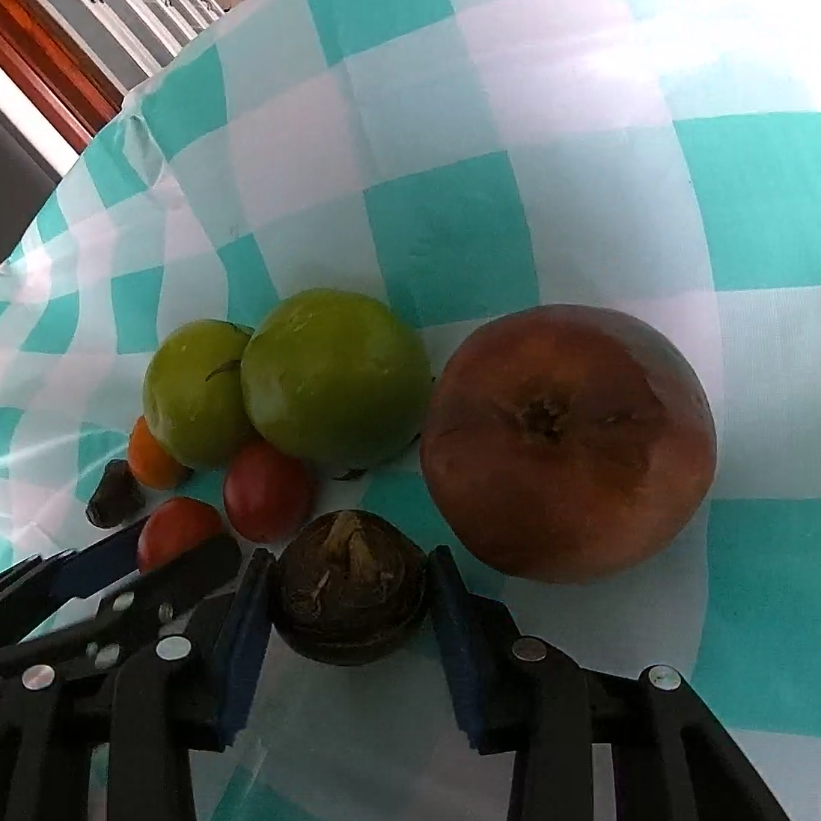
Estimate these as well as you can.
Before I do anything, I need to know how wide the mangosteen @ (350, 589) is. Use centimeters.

3.7 centimeters.

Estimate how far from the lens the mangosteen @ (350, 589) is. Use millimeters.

102 millimeters.

